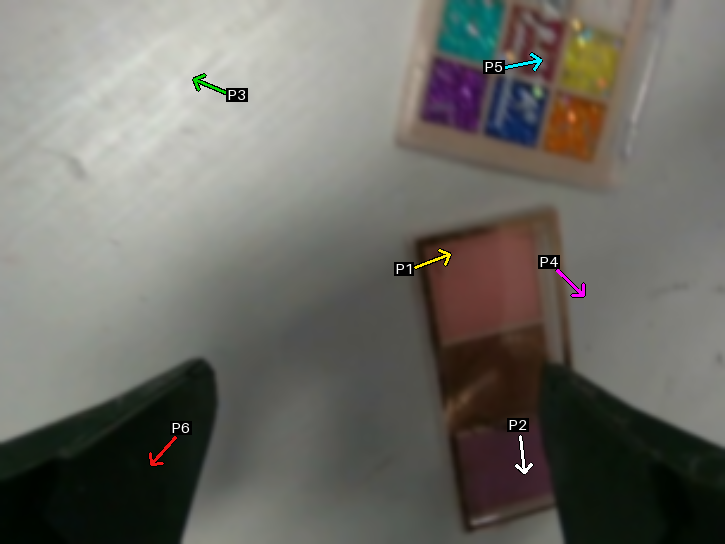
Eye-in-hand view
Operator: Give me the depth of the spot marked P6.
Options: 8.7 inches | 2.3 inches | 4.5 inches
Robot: 4.5 inches
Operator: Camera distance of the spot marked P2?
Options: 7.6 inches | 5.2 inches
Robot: 7.6 inches
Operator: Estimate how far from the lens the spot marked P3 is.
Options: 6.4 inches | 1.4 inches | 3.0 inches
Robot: 6.4 inches
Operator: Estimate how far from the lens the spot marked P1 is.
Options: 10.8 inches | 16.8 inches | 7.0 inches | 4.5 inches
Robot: 7.0 inches
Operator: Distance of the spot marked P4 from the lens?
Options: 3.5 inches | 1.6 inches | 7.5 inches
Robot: 7.5 inches
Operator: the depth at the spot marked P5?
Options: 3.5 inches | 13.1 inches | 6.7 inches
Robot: 6.7 inches
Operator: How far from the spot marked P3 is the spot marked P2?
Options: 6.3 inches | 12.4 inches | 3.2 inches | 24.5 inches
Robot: 6.3 inches
